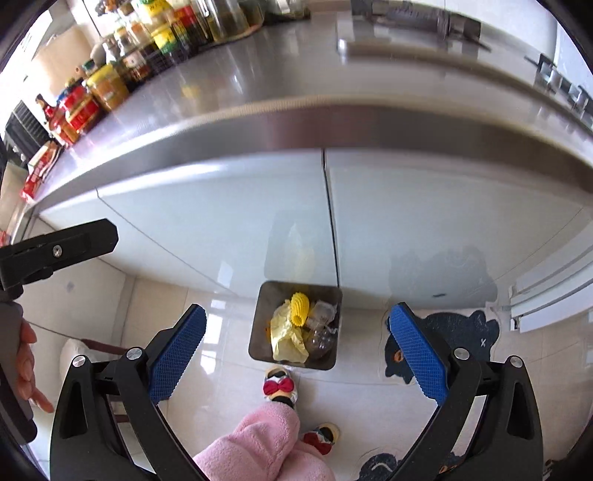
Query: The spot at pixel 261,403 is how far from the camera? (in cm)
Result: 72.2
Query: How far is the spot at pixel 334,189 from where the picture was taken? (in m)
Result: 0.213
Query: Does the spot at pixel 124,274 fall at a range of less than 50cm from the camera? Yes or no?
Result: no
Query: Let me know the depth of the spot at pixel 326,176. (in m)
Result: 0.199
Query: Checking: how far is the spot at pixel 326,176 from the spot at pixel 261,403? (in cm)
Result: 87.8
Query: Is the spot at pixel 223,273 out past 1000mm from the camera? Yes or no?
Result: no
